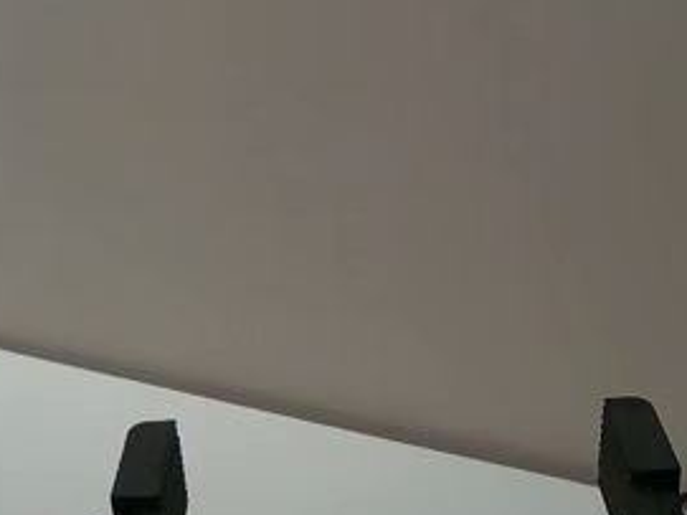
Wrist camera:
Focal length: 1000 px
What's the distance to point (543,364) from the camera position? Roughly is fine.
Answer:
~0.48 m
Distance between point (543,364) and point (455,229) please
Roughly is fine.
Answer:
~0.08 m
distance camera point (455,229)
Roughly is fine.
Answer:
~0.46 m
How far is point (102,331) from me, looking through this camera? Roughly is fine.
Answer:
~0.55 m
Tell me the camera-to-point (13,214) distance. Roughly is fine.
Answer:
~0.54 m
